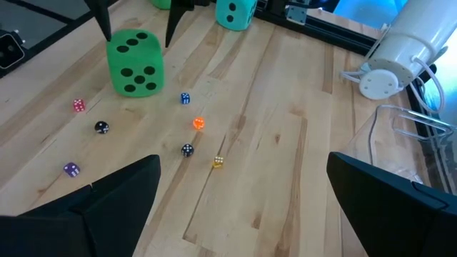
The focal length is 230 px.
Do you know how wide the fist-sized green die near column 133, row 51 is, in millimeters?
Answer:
To grasp the fist-sized green die near column 133, row 51, the gripper must open about 77 millimeters.
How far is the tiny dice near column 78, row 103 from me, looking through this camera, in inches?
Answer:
From the viewpoint of this photo, the tiny dice near column 78, row 103 is 13.7 inches away.
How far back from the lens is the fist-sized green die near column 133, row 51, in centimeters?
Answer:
Looking through the camera, the fist-sized green die near column 133, row 51 is about 33.9 centimeters away.
